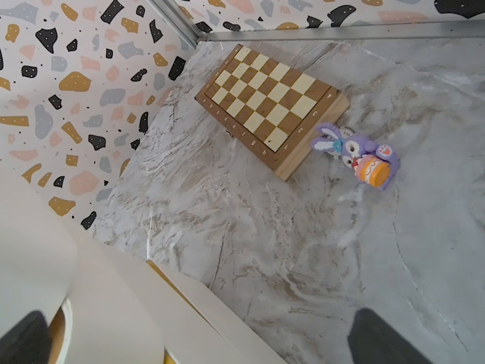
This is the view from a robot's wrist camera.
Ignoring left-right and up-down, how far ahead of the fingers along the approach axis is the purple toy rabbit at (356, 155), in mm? 226 mm in the pointing direction.
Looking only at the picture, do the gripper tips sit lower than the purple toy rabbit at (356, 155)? Yes.
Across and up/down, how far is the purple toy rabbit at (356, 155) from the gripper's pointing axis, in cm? You'd move 15.8 cm right and 6.5 cm down.
